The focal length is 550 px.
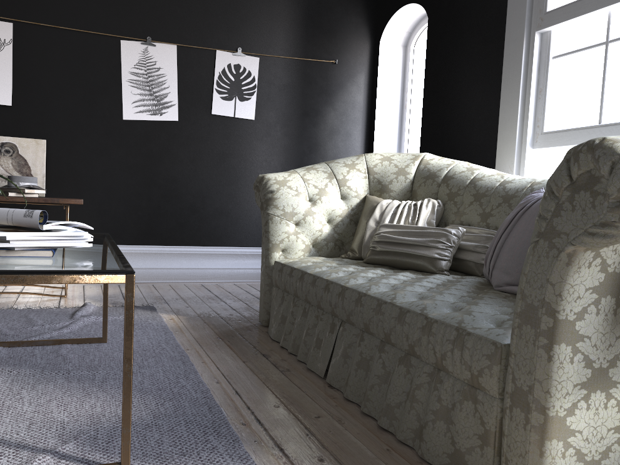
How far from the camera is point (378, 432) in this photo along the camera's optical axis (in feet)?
6.18

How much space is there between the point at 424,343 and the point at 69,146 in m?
3.83

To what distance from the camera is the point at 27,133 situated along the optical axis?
4485 millimetres

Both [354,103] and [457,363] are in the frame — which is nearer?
[457,363]

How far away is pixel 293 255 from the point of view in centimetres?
337

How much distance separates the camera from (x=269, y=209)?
338cm

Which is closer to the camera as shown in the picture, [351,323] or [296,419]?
[296,419]

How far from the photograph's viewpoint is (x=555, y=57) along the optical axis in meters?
3.43

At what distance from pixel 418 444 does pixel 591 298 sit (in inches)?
29.0

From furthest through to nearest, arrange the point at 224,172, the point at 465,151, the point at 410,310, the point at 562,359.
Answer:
the point at 224,172 → the point at 465,151 → the point at 410,310 → the point at 562,359

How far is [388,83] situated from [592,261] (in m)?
4.59

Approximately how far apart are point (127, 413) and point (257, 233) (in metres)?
3.82

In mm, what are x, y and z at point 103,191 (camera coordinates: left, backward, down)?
(1761, -4733, -346)

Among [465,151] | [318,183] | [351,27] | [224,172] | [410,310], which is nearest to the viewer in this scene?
[410,310]

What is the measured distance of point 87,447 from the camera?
1639mm

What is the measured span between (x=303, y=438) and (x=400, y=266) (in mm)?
1273

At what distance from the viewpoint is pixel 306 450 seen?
5.62 feet

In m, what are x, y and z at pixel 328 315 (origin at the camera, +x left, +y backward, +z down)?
(-0.09, -2.54, 0.38)

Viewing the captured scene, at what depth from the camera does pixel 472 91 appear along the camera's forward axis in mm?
4199

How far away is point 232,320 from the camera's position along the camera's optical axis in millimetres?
3517

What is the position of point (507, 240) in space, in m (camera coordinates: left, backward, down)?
(-0.80, -2.27, 0.03)

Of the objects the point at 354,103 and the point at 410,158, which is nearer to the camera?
the point at 410,158

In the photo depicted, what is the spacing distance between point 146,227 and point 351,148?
7.04ft
